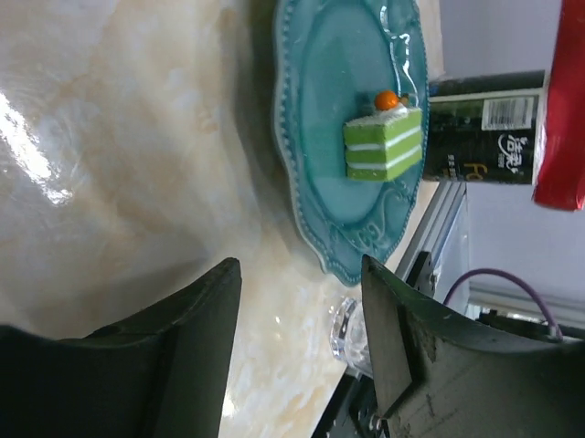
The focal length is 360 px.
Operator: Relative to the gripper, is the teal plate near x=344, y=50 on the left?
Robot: nope
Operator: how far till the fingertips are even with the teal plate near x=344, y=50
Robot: That'd be 12.6 centimeters.
